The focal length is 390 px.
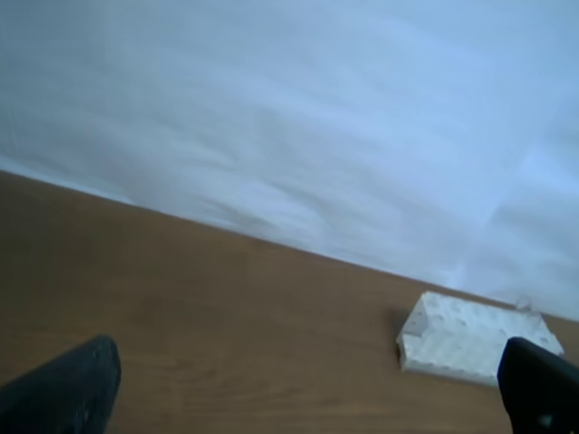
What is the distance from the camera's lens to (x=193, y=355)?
45.4 cm

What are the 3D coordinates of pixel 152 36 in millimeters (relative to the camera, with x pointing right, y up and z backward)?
(-180, 238, -523)

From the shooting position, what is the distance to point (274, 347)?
48.8cm

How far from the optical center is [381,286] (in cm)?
64.4

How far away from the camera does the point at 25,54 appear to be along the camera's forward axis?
1.836 feet

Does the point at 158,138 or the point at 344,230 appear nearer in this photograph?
the point at 158,138

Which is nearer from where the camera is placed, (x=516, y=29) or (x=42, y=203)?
(x=516, y=29)

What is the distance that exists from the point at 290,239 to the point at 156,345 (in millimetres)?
281

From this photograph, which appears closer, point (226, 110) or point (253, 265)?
point (226, 110)

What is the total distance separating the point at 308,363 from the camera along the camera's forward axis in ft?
1.57

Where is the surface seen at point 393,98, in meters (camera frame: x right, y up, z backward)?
(0.142, 0.161, -0.524)

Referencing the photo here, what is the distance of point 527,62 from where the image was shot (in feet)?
1.59

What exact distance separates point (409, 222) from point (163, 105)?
0.41m

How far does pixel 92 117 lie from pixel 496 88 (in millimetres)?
576

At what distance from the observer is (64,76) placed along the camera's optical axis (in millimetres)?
567

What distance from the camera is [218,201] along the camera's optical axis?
25.25 inches

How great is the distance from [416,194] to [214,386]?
38.9 cm
